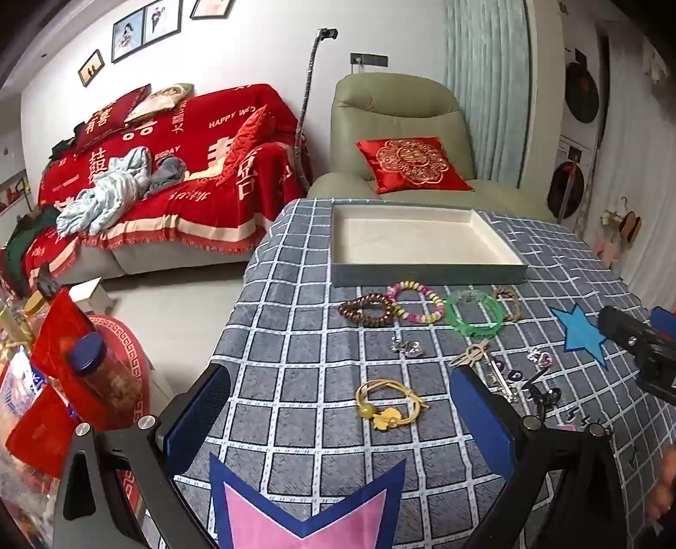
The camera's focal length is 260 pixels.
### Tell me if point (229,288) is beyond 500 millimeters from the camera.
Yes

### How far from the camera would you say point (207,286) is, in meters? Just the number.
1.218

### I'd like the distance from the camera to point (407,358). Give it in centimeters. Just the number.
24.2

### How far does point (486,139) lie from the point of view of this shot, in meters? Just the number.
1.154

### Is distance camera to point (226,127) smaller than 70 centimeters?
No

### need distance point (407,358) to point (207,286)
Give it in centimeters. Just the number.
121.7

